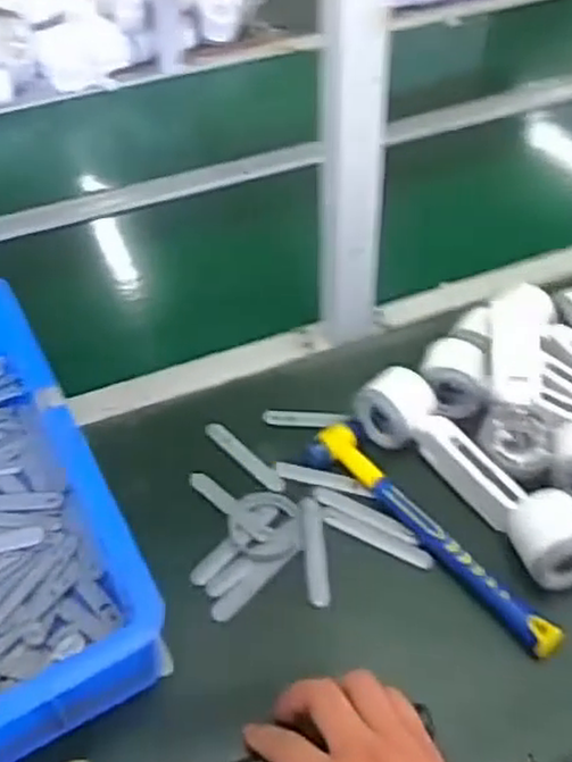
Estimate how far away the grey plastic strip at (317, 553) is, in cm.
64.4
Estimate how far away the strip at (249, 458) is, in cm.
71.8
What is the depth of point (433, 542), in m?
0.629
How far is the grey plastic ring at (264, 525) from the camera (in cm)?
66.0
